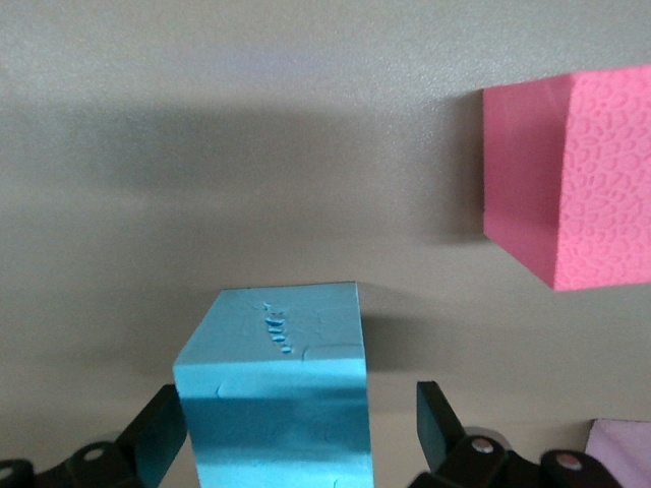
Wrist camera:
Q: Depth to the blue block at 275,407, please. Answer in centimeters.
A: Around 12.4 cm
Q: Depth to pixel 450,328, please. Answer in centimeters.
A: Around 18.2 cm
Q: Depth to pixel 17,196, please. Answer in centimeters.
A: Around 16.7 cm
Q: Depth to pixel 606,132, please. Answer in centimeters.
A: Around 9.9 cm
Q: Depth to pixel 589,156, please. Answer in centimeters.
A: Around 10.1 cm
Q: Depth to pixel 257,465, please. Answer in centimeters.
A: Around 13.0 cm
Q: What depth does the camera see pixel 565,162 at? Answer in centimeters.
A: Around 10.2 cm
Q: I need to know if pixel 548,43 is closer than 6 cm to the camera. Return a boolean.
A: False
